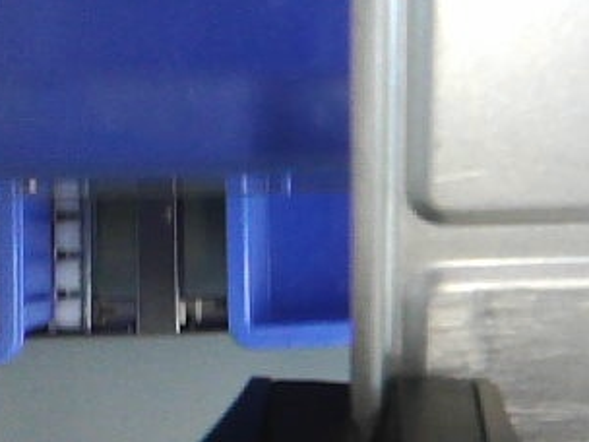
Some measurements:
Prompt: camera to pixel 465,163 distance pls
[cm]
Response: about 11.7 cm

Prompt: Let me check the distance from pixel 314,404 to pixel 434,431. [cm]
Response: about 1.5 cm

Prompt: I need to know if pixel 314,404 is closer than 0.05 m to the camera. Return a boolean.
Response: false

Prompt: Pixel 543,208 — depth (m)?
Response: about 0.119 m

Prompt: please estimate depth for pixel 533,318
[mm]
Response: about 122 mm

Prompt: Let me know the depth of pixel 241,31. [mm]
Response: about 351 mm

